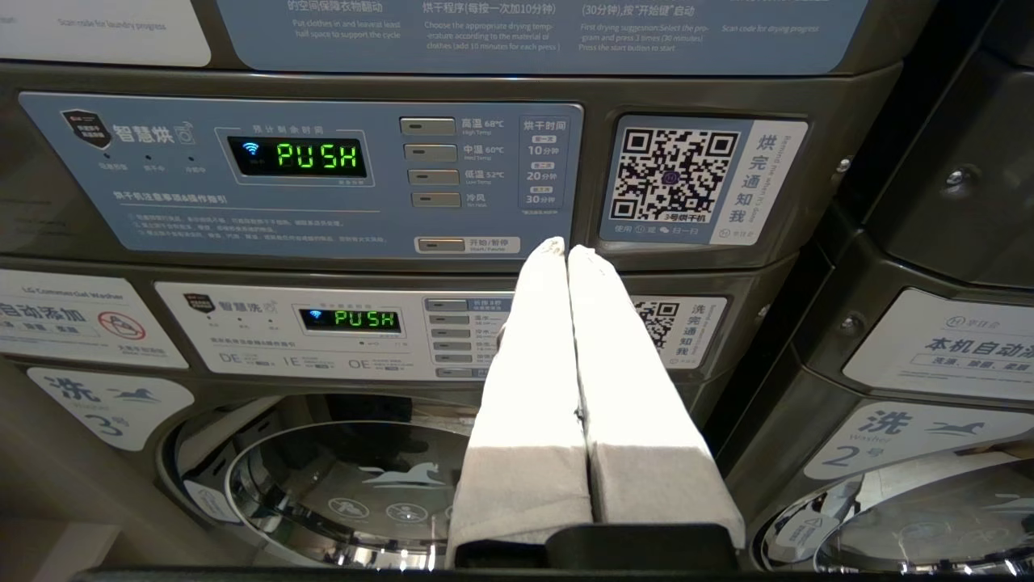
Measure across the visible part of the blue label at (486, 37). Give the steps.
Actual size ≈ 27.8 cm
Endpoints: (231, 37), (851, 37)
Size in the image = 851 − 231 = 620 px
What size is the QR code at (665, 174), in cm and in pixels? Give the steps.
Actual size ≈ 6.1 cm
Endpoints: (617, 172), (726, 178)
Size in the image = √((726 − 617)² + (178 − 172)²) = 109 px
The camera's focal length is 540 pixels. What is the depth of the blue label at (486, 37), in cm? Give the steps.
Distance from the camera = focal length × actual size ÷ size in the image = 540 × 27.8 ÷ 620 = 24.2 cm
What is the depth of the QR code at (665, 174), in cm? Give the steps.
Distance from the camera = focal length × actual size ÷ size in the image = 540 × 6.1 ÷ 109 = 30.2 cm
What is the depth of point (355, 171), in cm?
28.3
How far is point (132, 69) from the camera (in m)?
0.25
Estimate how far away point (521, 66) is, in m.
0.24
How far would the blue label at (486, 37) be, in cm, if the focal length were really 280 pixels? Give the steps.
Distance from the camera = focal length × actual size ÷ size in the image = 280 × 27.8 ÷ 620 = 12.6 cm
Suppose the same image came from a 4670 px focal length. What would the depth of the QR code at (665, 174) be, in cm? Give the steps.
Distance from the camera = focal length × actual size ÷ size in the image = 4670 × 6.1 ÷ 109 = 261.3 cm
